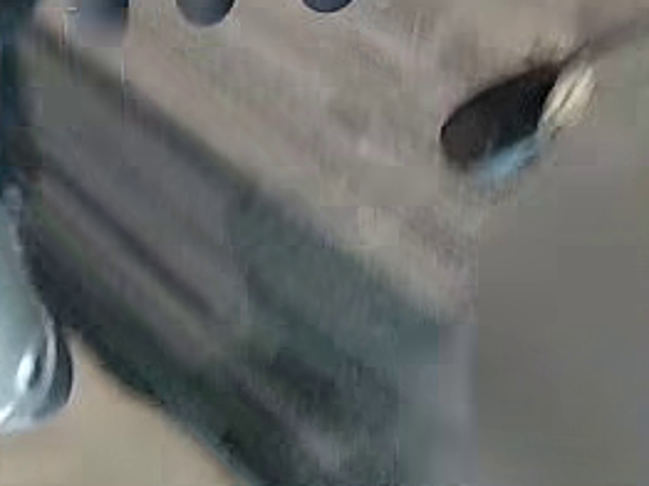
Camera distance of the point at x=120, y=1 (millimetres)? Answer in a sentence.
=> The point at x=120, y=1 is at a depth of 154 mm.
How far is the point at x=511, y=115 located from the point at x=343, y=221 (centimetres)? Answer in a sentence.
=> The Euclidean distance from the point at x=511, y=115 to the point at x=343, y=221 measures 15.7 cm.
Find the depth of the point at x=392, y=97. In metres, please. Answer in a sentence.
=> The range from the camera to the point at x=392, y=97 is 0.614 m.
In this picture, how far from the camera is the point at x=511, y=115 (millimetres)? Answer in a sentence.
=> The camera sees the point at x=511, y=115 at a depth of 577 mm.
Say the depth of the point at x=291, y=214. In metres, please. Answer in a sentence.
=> The point at x=291, y=214 sits 0.663 m from the camera.
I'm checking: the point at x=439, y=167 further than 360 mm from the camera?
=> yes
